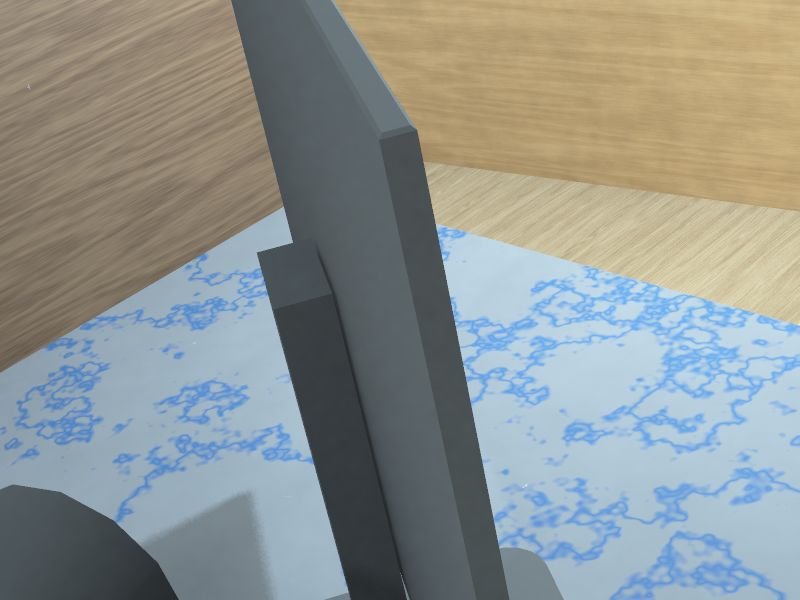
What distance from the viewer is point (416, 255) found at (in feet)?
0.967

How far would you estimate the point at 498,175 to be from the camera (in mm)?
3049

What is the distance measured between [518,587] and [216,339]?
416 mm

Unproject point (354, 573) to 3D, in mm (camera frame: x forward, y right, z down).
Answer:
(647, -21, 126)

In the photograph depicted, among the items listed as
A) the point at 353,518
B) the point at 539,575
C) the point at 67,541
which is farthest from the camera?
the point at 539,575

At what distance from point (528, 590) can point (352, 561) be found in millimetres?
187

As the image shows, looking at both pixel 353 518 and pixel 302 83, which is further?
pixel 353 518

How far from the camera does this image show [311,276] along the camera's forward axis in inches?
23.36

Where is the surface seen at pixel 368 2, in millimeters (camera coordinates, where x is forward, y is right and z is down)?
(3038, -68, -644)

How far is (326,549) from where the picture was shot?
2.882 feet

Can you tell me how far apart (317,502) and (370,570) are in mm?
277

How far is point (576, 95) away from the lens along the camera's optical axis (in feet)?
9.308

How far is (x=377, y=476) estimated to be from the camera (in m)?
0.650

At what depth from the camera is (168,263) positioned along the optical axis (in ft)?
4.086

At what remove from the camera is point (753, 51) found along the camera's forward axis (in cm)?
255.2

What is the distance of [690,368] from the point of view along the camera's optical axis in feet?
3.194

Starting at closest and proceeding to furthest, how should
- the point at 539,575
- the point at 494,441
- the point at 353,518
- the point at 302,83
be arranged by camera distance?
the point at 302,83 < the point at 353,518 < the point at 539,575 < the point at 494,441

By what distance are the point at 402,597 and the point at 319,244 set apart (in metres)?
0.178

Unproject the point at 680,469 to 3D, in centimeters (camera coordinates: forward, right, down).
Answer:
(88.1, 17.6, 10.6)

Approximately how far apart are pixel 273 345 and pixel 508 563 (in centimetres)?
35.0

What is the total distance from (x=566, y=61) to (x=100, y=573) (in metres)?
2.414

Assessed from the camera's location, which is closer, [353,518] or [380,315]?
[380,315]

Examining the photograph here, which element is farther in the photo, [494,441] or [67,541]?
[494,441]
